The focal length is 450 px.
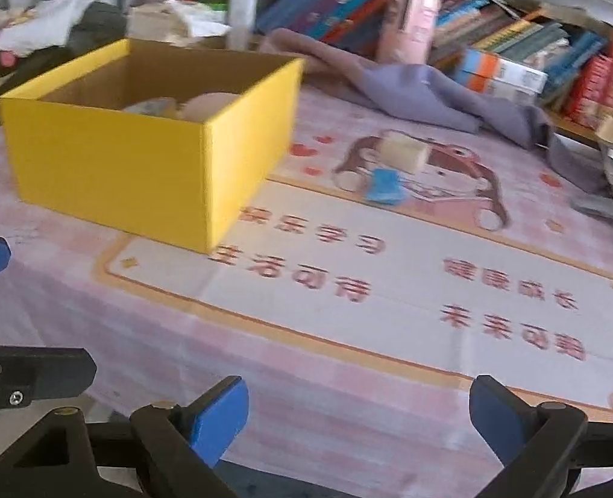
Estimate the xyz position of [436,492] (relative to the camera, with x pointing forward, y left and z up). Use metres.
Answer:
(0.327, -0.106, -0.205)

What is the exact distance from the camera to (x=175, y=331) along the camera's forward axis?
311 mm

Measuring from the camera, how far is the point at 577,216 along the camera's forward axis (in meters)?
0.511

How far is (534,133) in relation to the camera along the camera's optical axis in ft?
2.107

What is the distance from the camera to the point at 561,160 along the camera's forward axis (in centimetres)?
61.6

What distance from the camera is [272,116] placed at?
434 mm

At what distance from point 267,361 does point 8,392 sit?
211 mm

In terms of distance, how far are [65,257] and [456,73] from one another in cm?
66.3

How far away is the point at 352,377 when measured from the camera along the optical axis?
0.968 ft

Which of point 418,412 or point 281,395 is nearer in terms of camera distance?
point 418,412

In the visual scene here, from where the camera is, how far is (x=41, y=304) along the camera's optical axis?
362 millimetres

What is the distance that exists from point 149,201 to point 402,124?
42.8 cm

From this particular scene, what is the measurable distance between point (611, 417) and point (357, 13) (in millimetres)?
763

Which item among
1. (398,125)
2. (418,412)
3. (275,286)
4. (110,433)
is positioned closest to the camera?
(110,433)

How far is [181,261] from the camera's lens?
0.365m

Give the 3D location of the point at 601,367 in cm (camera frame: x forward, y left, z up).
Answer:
(31.5, -25.1, -10.0)

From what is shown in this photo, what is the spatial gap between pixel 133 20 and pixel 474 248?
24.82 inches

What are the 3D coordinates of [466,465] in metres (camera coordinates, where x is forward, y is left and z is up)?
(0.288, -0.115, -0.160)

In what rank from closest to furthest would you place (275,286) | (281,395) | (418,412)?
1. (418,412)
2. (281,395)
3. (275,286)

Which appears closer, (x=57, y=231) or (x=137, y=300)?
(x=137, y=300)

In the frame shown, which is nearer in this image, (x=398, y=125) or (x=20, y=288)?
(x=20, y=288)

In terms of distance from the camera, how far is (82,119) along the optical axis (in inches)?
12.69

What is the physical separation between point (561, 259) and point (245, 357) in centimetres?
34.8
